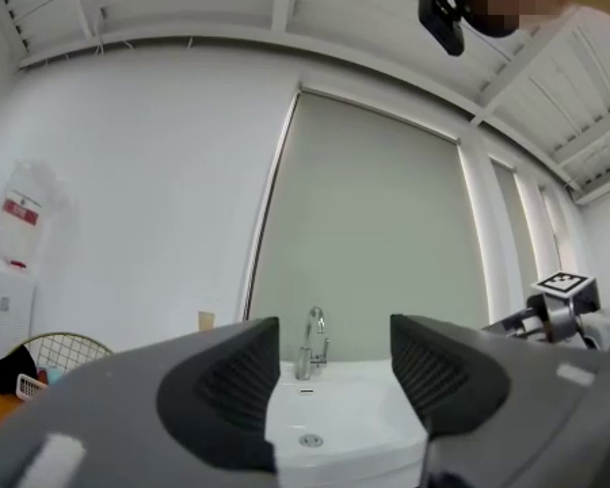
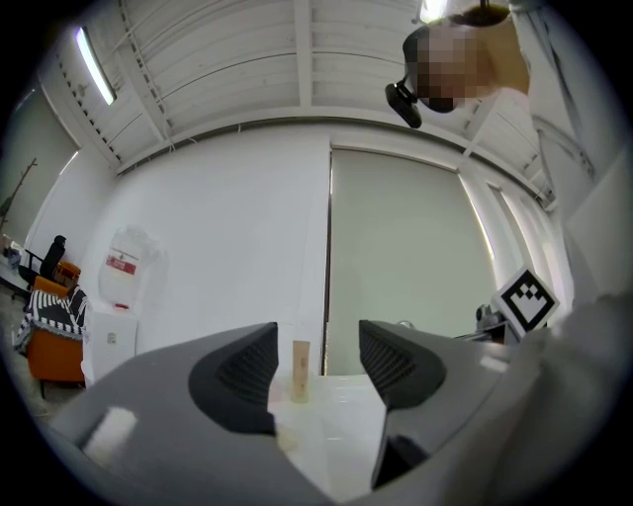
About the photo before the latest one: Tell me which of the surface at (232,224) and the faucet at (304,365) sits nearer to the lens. The faucet at (304,365).
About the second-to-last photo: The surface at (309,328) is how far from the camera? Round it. About 70 cm from the camera.
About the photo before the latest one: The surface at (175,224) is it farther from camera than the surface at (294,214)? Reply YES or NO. NO
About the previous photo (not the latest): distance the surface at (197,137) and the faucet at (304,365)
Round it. Looks like 112 cm.
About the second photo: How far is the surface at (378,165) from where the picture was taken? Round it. Somewhere near 120 cm.
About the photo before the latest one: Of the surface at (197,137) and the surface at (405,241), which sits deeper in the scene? The more distant is the surface at (405,241).
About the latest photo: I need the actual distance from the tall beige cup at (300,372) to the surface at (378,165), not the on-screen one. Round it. Roughly 154 cm.
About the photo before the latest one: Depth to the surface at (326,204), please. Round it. About 109 cm.
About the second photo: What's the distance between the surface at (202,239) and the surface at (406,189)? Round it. Best guess: 149 cm.
